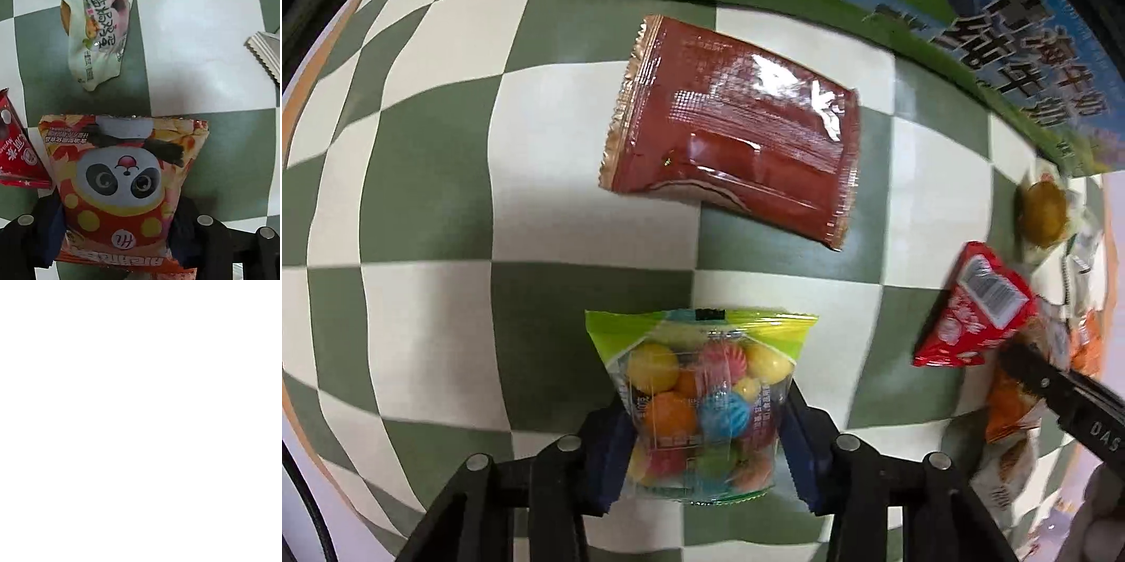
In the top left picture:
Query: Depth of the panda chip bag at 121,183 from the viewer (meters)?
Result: 0.09 m
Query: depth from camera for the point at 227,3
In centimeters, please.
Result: 11 cm
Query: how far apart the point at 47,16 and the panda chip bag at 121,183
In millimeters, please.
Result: 114 mm
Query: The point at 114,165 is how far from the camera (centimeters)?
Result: 9 cm
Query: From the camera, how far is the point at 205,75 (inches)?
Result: 5 in
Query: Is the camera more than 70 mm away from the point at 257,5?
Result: yes
